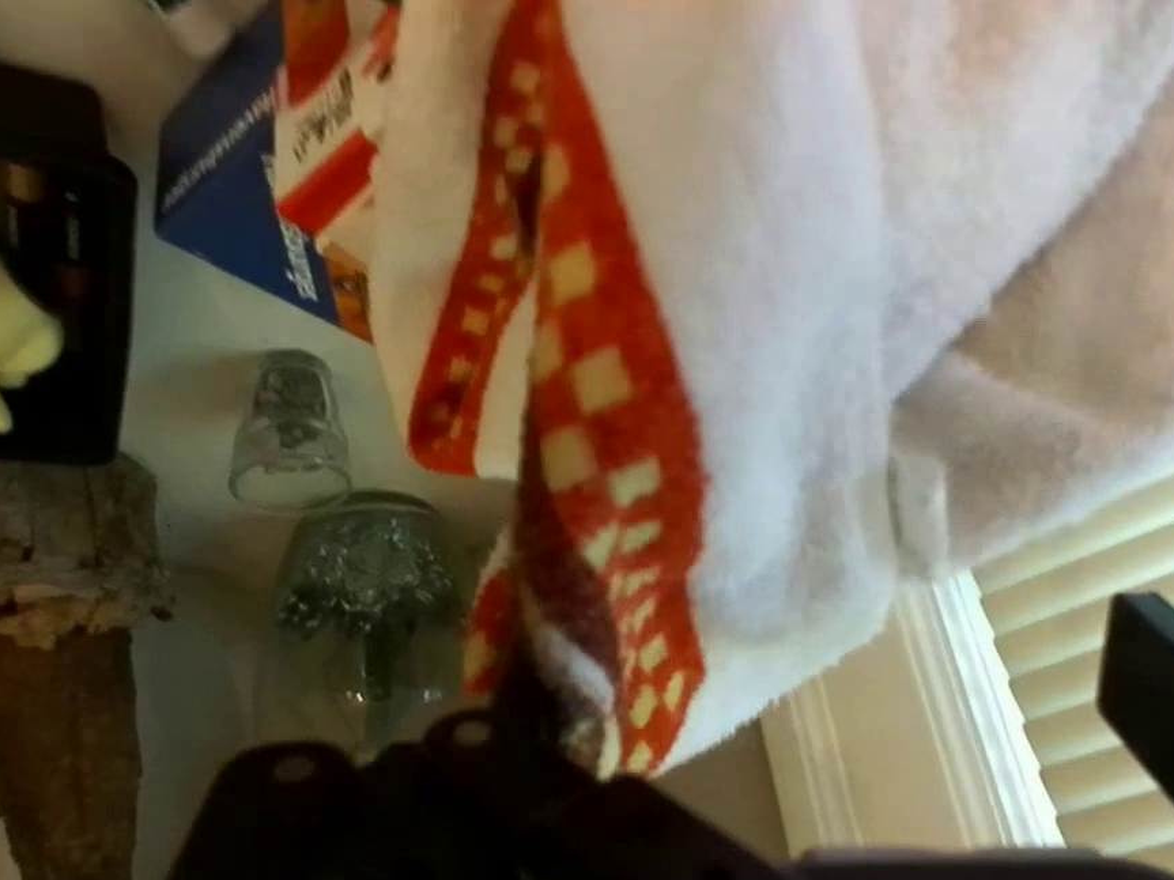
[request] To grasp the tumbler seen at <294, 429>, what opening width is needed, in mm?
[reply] 45 millimetres
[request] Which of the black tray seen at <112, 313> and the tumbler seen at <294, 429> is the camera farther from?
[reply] the tumbler
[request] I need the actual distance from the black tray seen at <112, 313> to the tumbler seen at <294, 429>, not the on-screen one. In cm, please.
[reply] 10 centimetres
